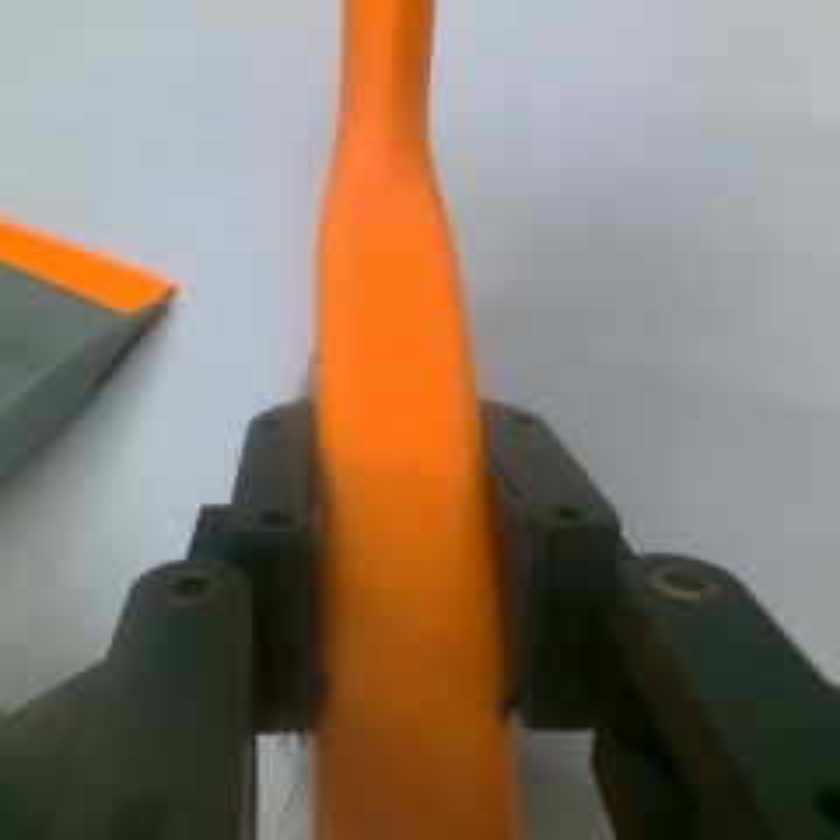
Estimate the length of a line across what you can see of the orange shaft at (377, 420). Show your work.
Real span ≈ 1.9 cm
Edge pixels: (320, 420), (477, 420)
Apparent span = 477 − 320 = 157 px
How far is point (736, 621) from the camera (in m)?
0.063
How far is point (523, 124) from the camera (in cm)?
19.5
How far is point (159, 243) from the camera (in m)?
0.227
